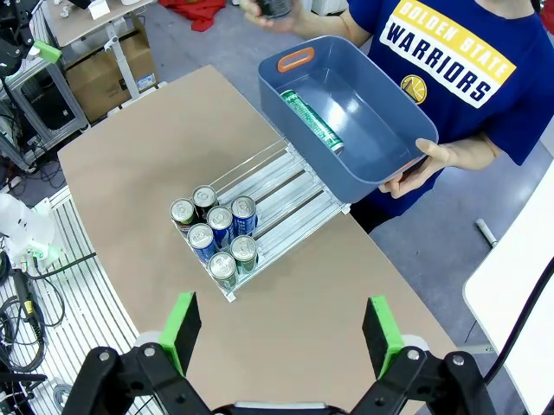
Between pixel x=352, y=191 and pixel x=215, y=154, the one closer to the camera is pixel x=352, y=191.
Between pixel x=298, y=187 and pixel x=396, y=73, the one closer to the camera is pixel x=396, y=73.
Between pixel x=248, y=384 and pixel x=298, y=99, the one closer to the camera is pixel x=298, y=99.
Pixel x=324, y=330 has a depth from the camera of 68cm.
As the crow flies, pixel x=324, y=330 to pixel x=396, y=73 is 59cm.
